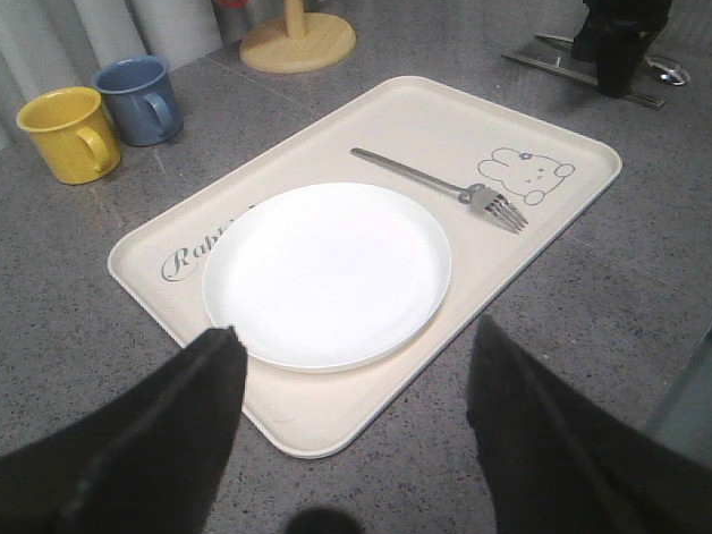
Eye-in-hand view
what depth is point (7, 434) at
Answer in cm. 36.5 cm
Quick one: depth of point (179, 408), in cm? 9.1 cm
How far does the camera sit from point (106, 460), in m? 0.071 m
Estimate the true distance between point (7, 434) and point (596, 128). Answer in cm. 53.8 cm
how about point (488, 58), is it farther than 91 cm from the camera nope
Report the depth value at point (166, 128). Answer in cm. 56.4 cm
